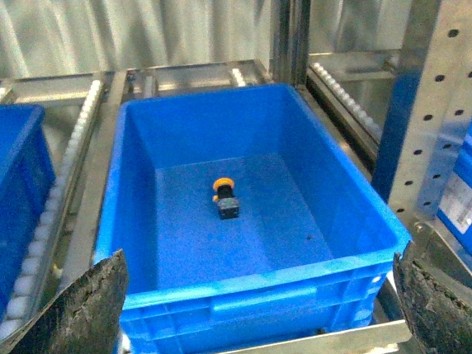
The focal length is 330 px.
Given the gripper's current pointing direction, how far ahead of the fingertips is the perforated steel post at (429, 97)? About 29.4 centimetres along the axis.
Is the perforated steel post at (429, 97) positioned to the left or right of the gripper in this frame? Right, that's it.
